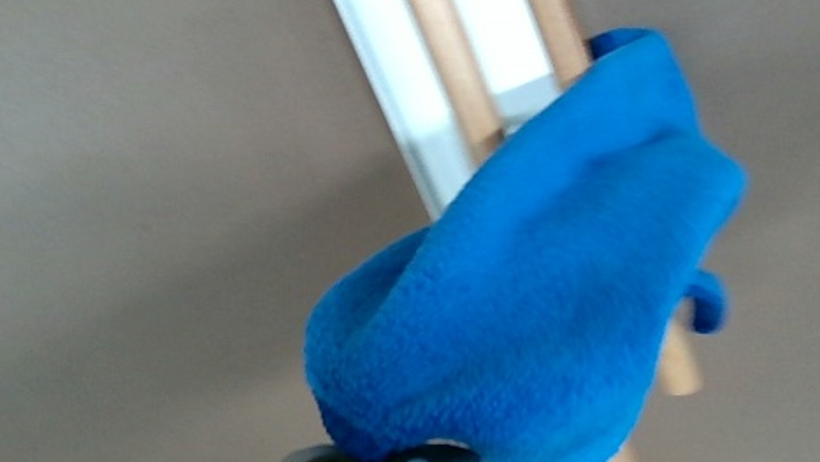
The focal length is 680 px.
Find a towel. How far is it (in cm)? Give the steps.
Position in the image: (503, 334)
Opposite edges: (458, 197), (645, 395)
Span in the image = sqrt((645 - 458)^2 + (395 - 197)^2) = 272 px
Physical span ≈ 5.9 cm
Distance = focal length * physical span / span in the image = 680 * 5.9 / 272 = 14.8 cm
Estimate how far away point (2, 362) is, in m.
0.361
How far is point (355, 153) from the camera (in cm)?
35.3
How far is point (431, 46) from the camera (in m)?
0.214
